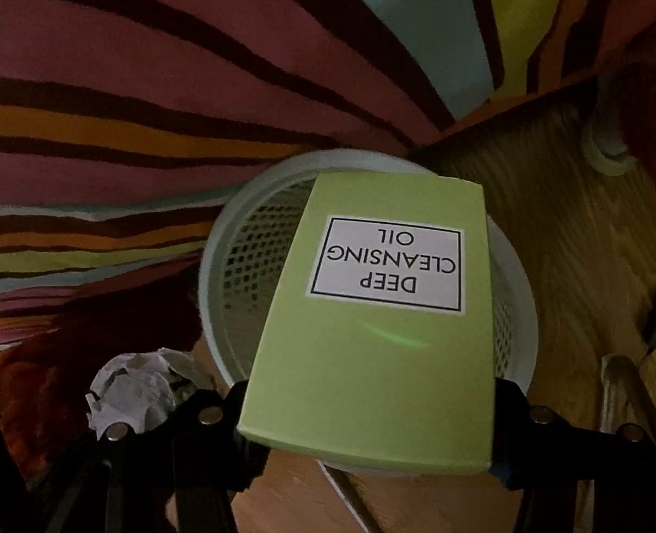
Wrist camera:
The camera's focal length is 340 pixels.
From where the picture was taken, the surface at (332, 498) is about 0.60 m away.
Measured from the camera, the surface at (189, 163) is 0.14 m away.
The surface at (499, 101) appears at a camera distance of 0.18 m.
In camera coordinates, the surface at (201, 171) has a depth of 0.15 m.
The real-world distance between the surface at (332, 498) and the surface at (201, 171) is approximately 0.71 m.
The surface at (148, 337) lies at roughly 0.34 m from the camera.
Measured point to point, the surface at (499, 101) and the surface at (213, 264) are 0.24 m apart.
